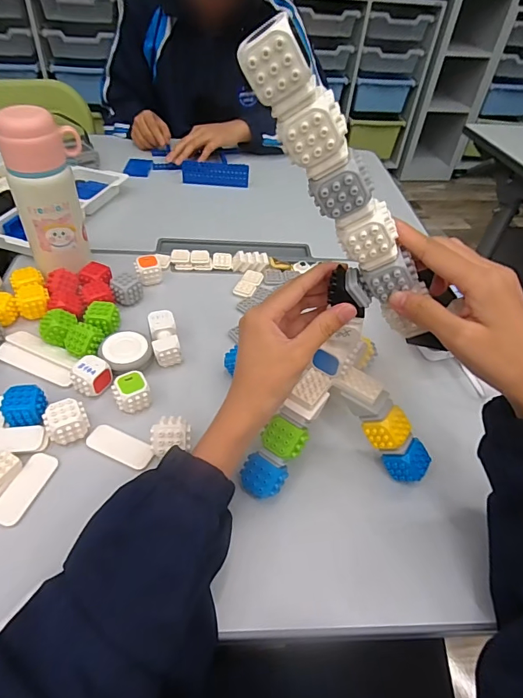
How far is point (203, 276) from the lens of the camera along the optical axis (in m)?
0.631

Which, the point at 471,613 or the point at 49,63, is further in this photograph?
the point at 49,63

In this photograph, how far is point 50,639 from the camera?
26.1cm

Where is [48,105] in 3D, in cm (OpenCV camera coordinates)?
(-52.8, -60.4, 105.5)

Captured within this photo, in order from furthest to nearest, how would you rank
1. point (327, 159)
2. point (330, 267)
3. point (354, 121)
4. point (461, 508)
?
point (354, 121)
point (461, 508)
point (330, 267)
point (327, 159)

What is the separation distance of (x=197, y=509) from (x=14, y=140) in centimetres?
42.7

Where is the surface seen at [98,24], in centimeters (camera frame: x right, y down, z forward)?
(-67.5, -133.9, 175.9)

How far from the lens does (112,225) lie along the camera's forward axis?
734mm

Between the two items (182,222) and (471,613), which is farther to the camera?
(182,222)

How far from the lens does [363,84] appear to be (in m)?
2.113

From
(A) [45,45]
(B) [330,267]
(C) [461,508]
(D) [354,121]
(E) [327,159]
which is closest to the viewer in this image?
(E) [327,159]

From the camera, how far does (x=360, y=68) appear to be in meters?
2.062

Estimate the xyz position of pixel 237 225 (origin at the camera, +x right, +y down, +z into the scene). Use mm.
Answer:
(-48, -240, 840)

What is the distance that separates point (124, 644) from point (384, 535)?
232 millimetres

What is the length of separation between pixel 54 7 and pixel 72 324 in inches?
76.14

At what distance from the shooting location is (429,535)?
15.44 inches

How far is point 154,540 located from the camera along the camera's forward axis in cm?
28.4

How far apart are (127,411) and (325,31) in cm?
212.9

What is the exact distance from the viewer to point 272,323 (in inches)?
13.19

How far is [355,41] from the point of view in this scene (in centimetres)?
197.6

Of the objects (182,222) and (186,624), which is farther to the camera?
(182,222)

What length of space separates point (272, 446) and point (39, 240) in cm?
39.0

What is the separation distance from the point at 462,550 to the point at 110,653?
29.5 cm
